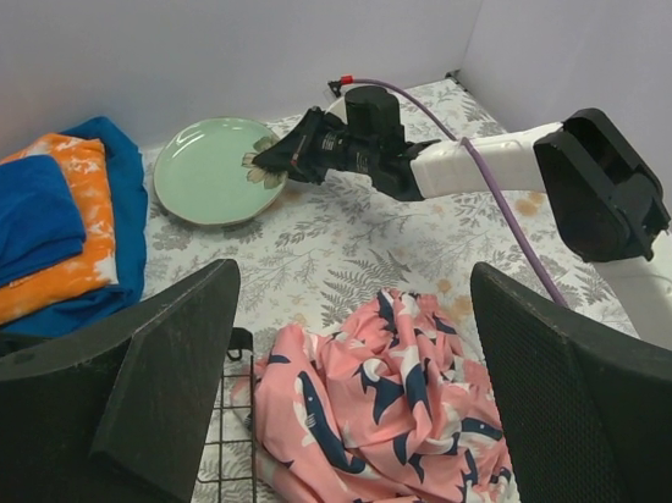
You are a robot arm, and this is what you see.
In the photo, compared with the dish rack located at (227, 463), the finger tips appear higher.
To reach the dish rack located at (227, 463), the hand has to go left.
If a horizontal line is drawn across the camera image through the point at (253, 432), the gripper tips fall above it.
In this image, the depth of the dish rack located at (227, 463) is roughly 0.480 m.
